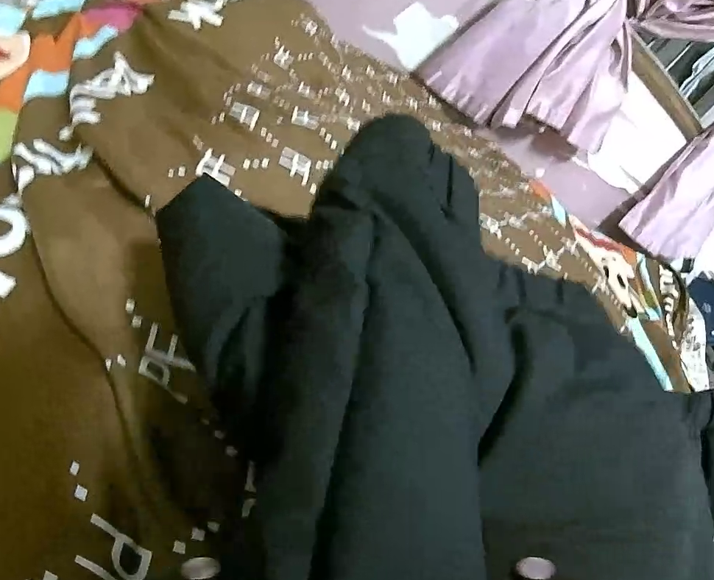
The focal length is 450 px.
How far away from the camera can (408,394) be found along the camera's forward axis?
11.4 centimetres

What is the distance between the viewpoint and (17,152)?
25.3 centimetres

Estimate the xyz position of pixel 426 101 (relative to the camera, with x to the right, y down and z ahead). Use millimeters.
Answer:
(142, -403, 887)

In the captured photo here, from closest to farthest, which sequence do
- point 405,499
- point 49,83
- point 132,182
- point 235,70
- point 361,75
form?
point 405,499
point 132,182
point 49,83
point 235,70
point 361,75

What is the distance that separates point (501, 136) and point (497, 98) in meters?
0.17

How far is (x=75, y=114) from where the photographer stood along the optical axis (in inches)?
11.70

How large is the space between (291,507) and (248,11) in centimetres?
70.8

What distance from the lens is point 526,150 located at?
1124mm

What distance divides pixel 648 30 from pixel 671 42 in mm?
140

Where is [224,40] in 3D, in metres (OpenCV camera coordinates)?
(-0.179, -0.352, 0.537)

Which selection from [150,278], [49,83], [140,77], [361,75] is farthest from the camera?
[361,75]

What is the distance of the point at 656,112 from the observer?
100.6cm

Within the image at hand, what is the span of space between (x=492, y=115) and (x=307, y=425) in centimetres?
102.3

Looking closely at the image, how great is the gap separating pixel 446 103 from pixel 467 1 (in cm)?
26.8

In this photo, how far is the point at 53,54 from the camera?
0.36 metres

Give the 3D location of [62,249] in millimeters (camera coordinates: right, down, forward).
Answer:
(-150, -27, 196)

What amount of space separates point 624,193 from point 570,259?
33.00 inches

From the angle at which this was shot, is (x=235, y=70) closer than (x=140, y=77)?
No

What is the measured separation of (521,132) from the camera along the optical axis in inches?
42.72

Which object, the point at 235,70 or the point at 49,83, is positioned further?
the point at 235,70

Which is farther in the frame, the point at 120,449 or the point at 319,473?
the point at 120,449

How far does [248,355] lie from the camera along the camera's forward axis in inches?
5.53

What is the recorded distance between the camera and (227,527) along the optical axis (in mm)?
139
